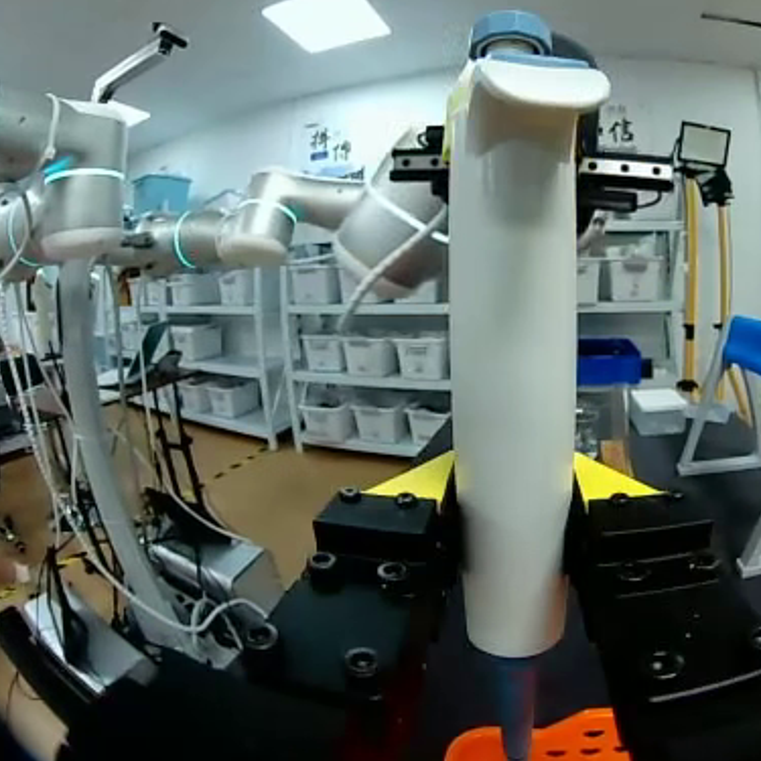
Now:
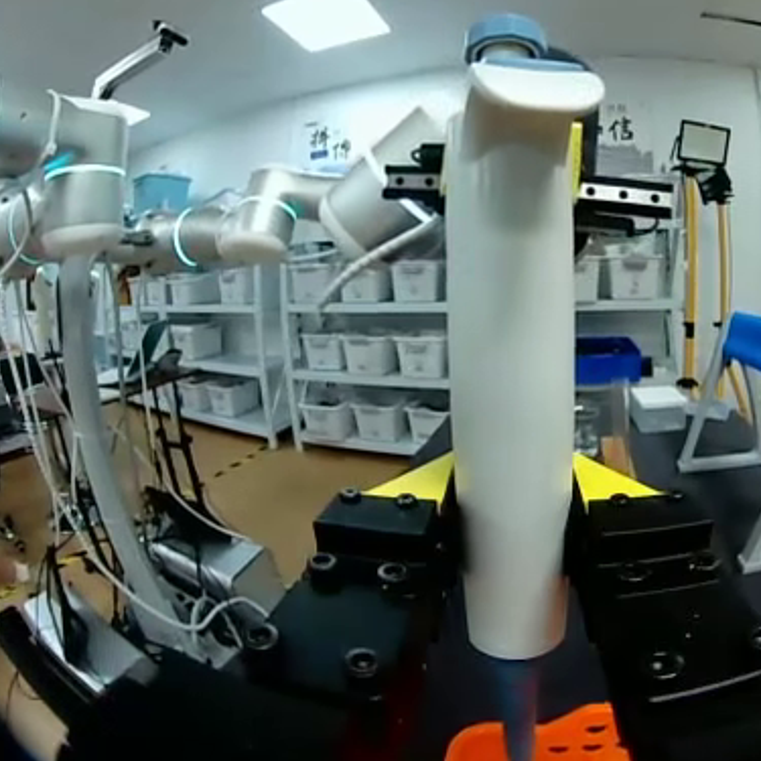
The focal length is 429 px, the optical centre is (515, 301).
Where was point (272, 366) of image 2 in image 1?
[272, 367]
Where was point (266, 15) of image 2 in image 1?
[266, 16]
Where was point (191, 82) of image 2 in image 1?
[191, 83]
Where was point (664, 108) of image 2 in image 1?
[664, 109]
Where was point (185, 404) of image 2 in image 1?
[185, 405]
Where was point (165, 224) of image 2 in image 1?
[165, 226]
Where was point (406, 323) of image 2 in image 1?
[407, 325]
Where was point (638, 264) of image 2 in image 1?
[638, 266]
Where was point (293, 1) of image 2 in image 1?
[292, 2]
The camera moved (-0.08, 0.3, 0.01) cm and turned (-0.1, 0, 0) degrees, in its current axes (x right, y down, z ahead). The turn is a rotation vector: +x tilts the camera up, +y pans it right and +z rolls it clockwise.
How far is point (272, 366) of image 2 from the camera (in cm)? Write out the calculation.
In image 1: (272, 367)
Lens distortion: too large to triangulate
Estimated depth ≈ 265.1 cm
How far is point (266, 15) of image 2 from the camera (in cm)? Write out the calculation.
In image 1: (266, 16)
Lens distortion: too large to triangulate
Estimated depth ≈ 171.8 cm
